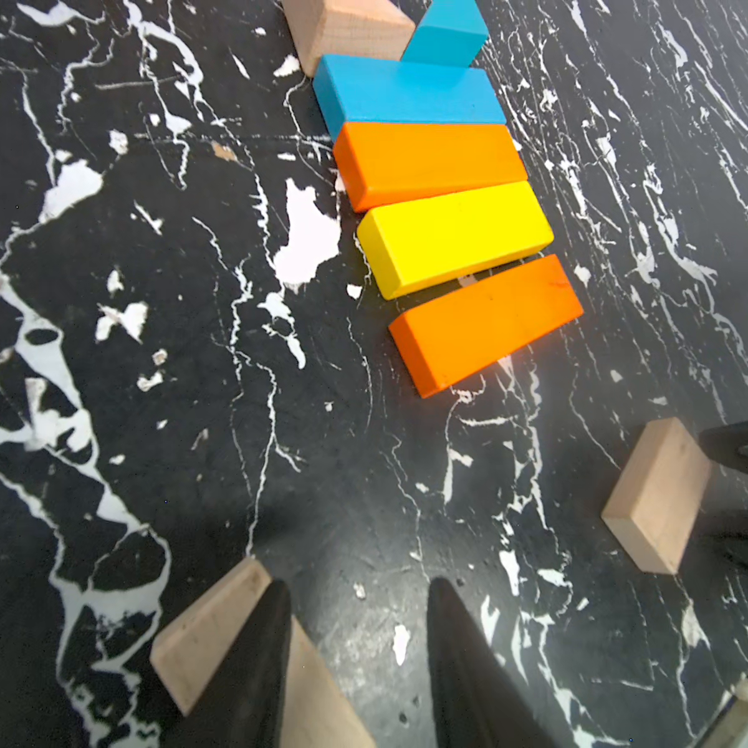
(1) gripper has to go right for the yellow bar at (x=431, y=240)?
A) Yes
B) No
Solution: A
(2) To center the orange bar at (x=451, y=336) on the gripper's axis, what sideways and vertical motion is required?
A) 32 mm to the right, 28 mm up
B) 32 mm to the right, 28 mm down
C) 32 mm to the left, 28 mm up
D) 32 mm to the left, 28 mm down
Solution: A
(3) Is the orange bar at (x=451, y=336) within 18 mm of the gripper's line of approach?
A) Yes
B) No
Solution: B
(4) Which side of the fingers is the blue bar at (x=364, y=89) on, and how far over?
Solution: 1 mm to the right
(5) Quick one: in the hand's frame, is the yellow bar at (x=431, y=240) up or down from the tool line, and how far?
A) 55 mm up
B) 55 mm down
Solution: A
